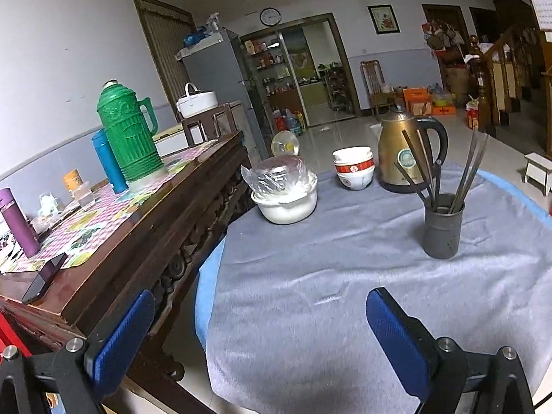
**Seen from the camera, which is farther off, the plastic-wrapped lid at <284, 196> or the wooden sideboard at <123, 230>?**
The plastic-wrapped lid.

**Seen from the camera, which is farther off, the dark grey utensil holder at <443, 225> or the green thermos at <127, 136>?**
The green thermos.

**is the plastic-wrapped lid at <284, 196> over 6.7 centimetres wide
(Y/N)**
Y.

